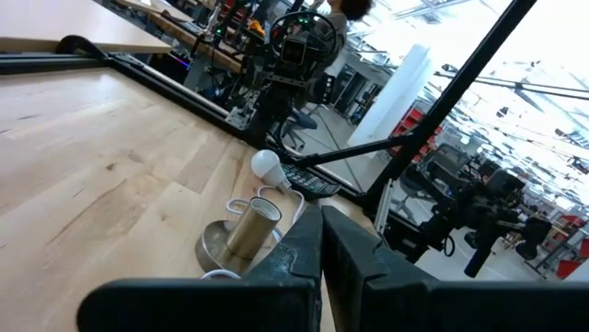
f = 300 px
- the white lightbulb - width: 49 mm
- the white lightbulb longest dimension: 78 mm
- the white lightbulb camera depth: 601 mm
